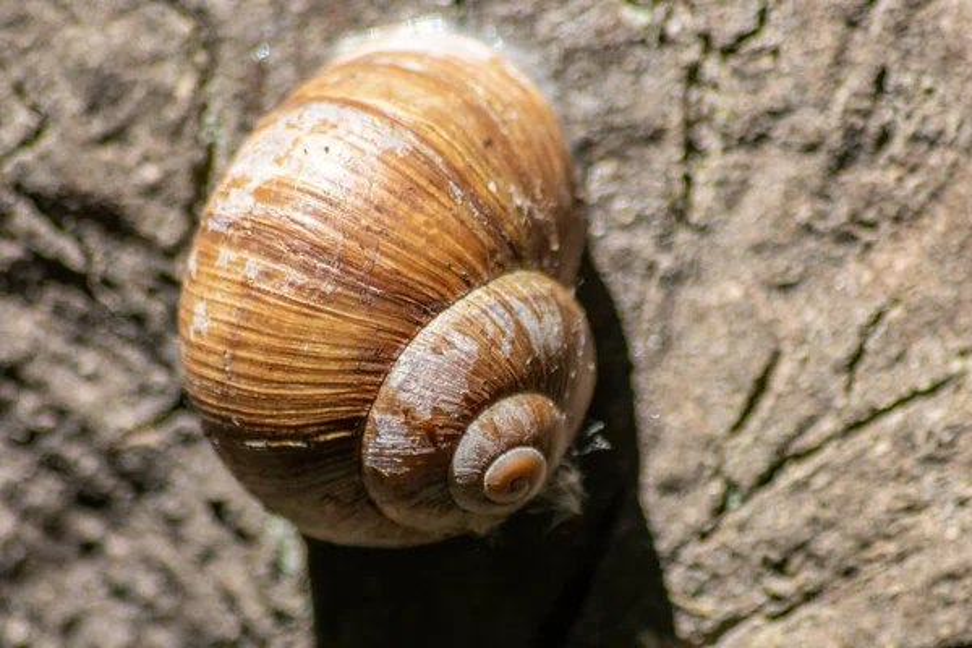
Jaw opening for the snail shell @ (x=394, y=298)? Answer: That'd be about 3.8cm.
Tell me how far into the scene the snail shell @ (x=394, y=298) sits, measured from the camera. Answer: Around 10.2cm.
